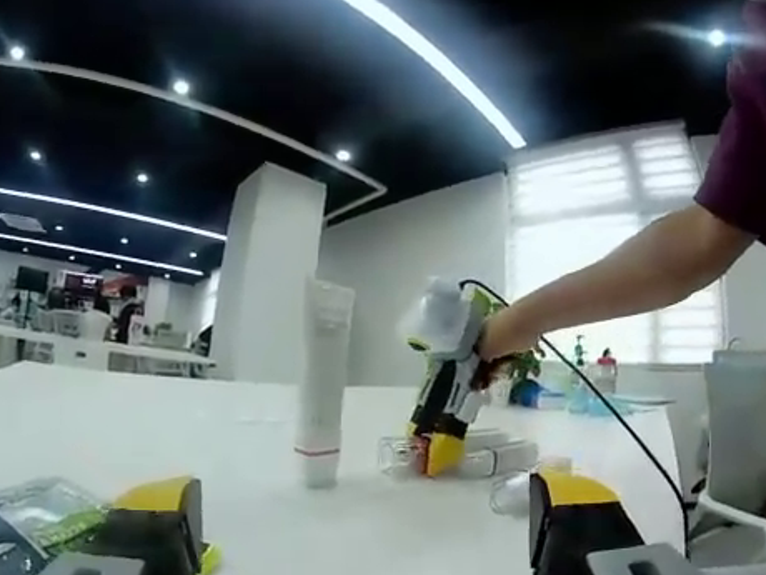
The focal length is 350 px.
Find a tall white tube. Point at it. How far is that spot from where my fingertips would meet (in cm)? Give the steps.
Where the fingertips would meet: at (352, 454), depth ≈ 12.4 cm
Tall white tube: at (322, 380), depth ≈ 30.0 cm
Ahead = object depth - fingertip depth = 30.0 - 12.4 = 17.6 cm
Right of the fingertips ≈ -2.9 cm
Down from the fingertips ≈ 0.4 cm
Total distance = √(ahead² + right² + down²) = √(17.6² + (-2.9)² + 0.4²) = 17.8 cm
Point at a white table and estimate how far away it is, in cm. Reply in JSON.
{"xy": [312, 565], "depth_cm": 15.7}
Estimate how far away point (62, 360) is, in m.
1.62
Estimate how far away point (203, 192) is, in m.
3.83
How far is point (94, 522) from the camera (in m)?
0.13
